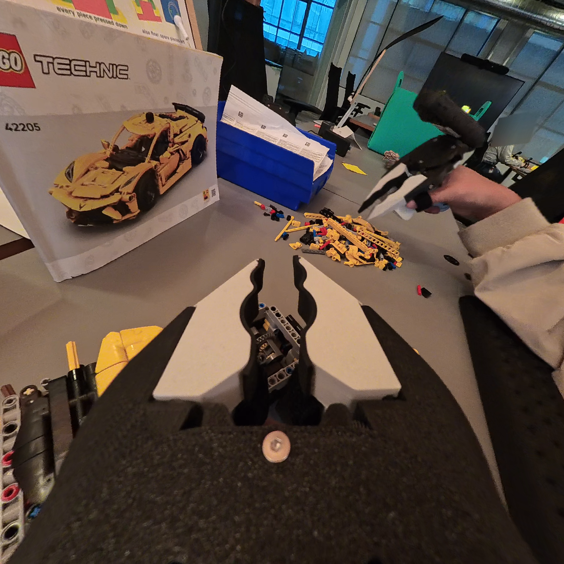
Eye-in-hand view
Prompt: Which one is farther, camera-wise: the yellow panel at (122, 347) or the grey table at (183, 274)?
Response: The grey table

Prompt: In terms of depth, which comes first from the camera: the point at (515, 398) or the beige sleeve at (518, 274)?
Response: The point at (515, 398)

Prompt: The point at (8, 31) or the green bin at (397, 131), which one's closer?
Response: The point at (8, 31)

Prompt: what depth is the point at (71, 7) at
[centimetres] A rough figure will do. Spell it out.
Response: Twenty centimetres

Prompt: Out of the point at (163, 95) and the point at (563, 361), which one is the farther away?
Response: The point at (563, 361)

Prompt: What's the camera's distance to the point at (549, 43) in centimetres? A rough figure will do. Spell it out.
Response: Four hundred thirty-one centimetres

